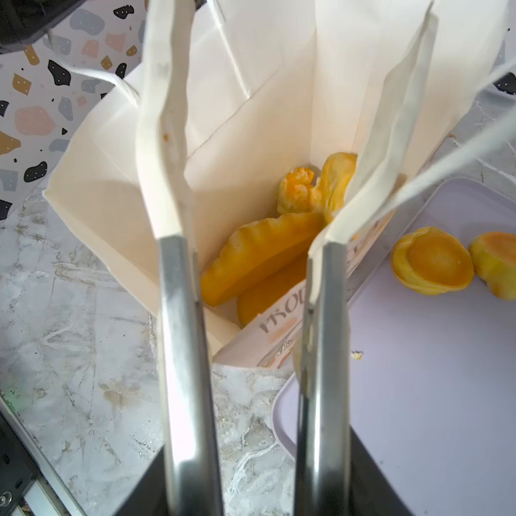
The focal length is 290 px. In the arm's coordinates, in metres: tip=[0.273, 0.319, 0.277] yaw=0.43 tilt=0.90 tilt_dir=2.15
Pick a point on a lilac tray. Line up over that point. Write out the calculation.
Lilac tray: at (508, 409)
Where the gripper would land: (301, 400)
Gap right in the image ≈ 0.207 m
Gap up in the image ≈ -0.008 m
Image right, in the arm's axes = (cos(yaw), sin(yaw)) = (cos(0.43), sin(0.43)) = (0.909, 0.417)
Image up, in the arm's axes = (-sin(yaw), cos(yaw)) = (-0.417, 0.909)
Move = gap right · image right + gap up · image up = 0.207 · (0.909, 0.417) + (-0.008) · (-0.417, 0.909) = (0.191, 0.079) m
Goal = tip + move = (0.273, 0.319) + (0.191, 0.079) = (0.464, 0.398) m
Length of the move = √(0.191² + 0.079²) = 0.207 m
Lined up before the move (within 0.02 m)? 0.207 ≥ 0.02, so no
